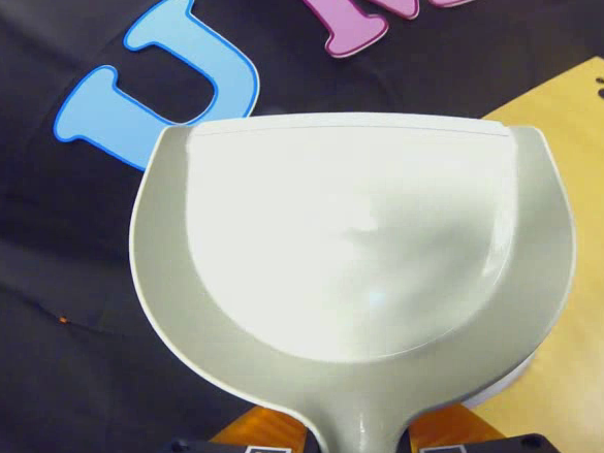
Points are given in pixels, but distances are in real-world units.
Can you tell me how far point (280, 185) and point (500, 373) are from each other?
144 millimetres

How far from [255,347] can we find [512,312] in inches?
4.90

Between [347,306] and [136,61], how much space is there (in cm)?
38.1

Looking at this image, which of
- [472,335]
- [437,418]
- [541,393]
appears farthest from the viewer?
[541,393]

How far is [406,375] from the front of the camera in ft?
0.410

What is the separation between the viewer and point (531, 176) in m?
0.144

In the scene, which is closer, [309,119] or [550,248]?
[550,248]

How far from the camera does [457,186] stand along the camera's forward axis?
16.0 cm

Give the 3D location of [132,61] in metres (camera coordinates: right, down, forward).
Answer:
(-0.207, -0.223, 0.307)

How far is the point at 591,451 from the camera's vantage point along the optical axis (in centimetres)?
18.7

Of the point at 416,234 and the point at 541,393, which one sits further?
the point at 541,393

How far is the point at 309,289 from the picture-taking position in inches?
6.36

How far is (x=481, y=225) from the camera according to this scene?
0.156 meters

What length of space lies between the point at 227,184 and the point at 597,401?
18.99 inches

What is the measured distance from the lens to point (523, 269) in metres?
0.134

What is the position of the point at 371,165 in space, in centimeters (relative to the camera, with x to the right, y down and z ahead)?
(3.5, -3.6, 16.7)

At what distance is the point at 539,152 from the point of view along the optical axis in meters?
0.141
